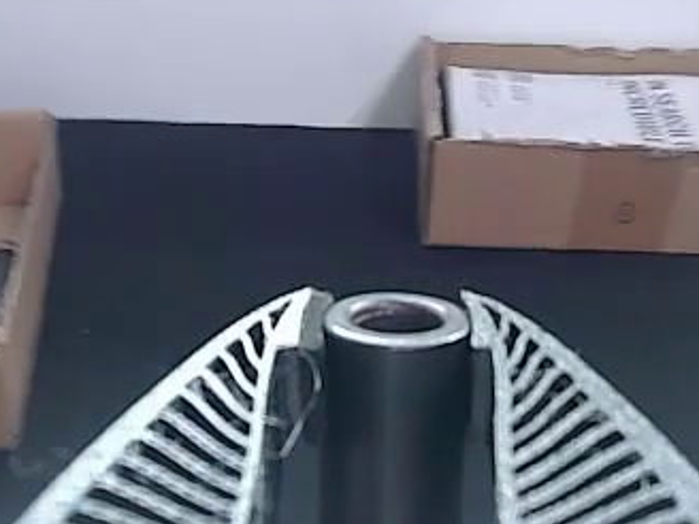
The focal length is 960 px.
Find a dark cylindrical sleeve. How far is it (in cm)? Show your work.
Pixel: (395, 452)
Endpoints: (321, 450), (464, 455)
Apparent size = sqrt((464 - 321)^2 + (455 - 450)^2) = 143 px
True size ≈ 1.9 cm
Depth = focal length * true size / apparent size = 960 * 1.9 / 143 = 12.8 cm
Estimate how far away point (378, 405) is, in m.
0.120
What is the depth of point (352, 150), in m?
0.498
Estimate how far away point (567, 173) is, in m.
0.403
